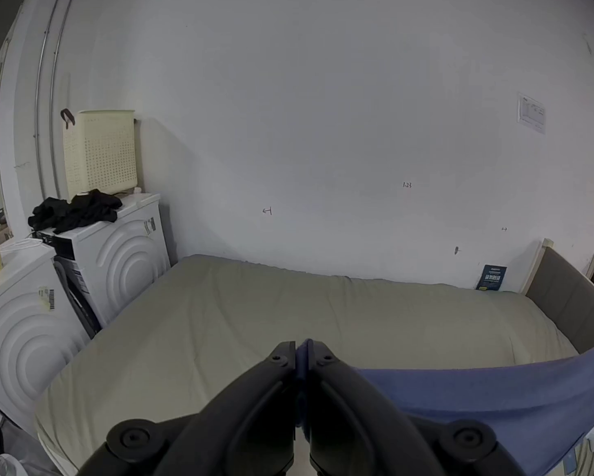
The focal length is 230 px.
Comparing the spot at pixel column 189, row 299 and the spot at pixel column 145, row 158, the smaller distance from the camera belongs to the spot at pixel column 189, row 299.
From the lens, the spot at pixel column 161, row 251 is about 46 inches away.
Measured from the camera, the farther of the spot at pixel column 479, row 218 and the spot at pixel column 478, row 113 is the spot at pixel column 479, row 218.
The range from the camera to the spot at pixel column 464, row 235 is 38 inches.
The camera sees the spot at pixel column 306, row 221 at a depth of 44 inches.
